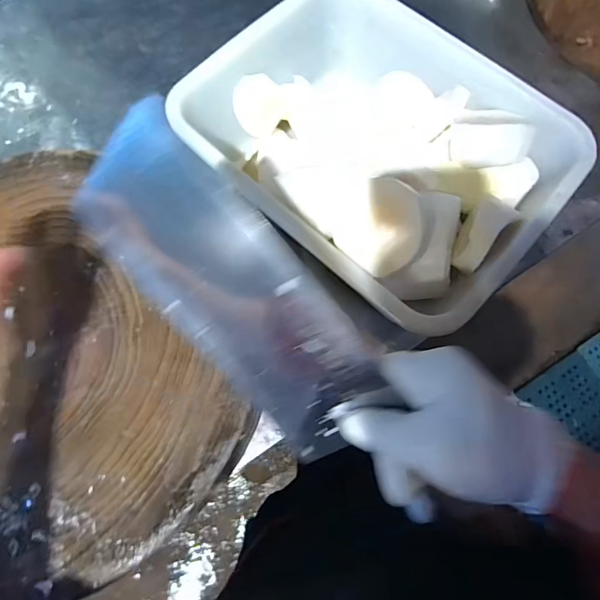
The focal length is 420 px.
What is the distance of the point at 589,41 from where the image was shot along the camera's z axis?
1.788ft

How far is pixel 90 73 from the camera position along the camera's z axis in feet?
1.962

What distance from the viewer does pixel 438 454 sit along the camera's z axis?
0.232m

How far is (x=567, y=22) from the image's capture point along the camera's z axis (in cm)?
55.6

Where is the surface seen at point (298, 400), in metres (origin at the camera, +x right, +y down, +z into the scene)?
(0.000, 0.065, 0.283)

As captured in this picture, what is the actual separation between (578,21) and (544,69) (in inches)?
2.65

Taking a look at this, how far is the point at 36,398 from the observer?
1.246 ft

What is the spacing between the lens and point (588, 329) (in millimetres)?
1206

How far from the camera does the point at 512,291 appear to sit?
51.74 inches

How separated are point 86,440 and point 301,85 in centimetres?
48.3

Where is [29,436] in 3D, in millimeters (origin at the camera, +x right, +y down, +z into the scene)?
(-228, 114, 374)

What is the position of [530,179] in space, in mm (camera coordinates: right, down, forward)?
(268, -140, 469)

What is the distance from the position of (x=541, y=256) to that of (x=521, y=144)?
162mm

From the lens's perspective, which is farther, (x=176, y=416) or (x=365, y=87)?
(x=365, y=87)

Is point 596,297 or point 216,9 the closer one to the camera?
point 216,9

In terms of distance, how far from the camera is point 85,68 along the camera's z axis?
0.602m

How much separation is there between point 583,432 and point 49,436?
49.35 inches

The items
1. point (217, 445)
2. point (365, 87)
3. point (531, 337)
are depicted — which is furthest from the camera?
point (531, 337)

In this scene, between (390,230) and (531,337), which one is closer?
(390,230)

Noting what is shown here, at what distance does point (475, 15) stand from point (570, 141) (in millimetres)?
356

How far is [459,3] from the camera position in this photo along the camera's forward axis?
0.630 metres

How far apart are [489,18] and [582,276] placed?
90.9 cm

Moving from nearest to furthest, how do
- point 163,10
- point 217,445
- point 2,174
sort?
1. point 217,445
2. point 2,174
3. point 163,10
